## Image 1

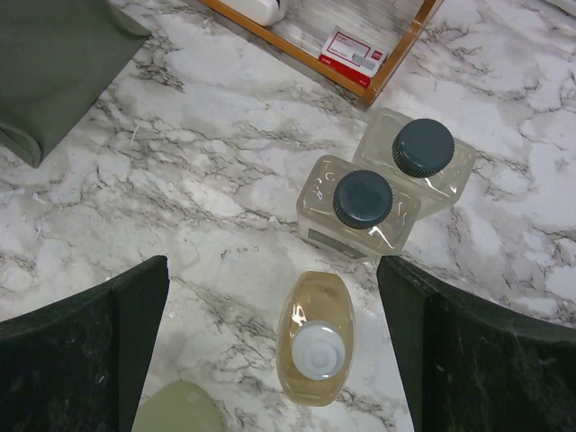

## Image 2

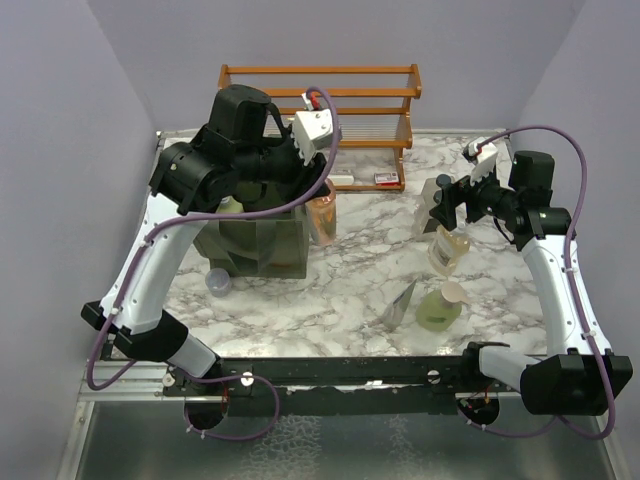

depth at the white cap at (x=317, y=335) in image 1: 7.8 inches.
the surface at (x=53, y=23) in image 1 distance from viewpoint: 13.0 inches.
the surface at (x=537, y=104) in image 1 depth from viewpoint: 15.9 inches.
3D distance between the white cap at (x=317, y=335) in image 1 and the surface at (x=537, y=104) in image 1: 15.5 inches.
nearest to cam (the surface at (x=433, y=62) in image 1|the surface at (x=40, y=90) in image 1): The surface at (x=40, y=90) in image 1.
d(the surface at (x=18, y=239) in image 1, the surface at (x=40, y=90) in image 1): 6.7 inches.
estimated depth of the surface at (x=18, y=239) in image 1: 15.7 inches.
